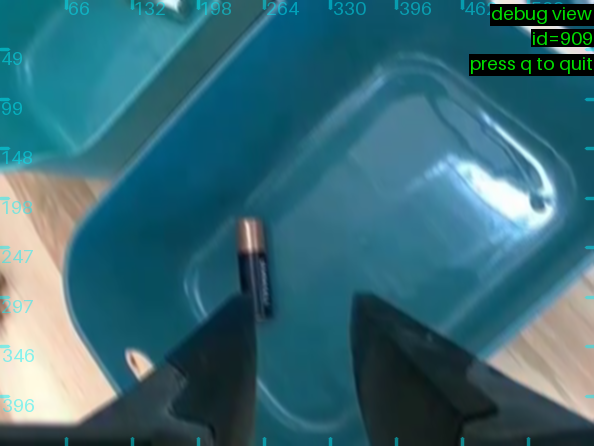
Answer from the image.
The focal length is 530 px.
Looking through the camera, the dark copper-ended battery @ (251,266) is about 258 mm away.
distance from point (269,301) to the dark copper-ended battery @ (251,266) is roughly 20 mm
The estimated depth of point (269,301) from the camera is 260 mm.
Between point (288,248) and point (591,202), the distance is 131 mm.
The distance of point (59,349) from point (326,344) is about 161 mm.
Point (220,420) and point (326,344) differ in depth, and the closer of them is point (220,420).
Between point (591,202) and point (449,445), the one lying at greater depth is point (591,202).
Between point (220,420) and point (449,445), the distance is 27 mm.
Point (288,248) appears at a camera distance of 266 mm.
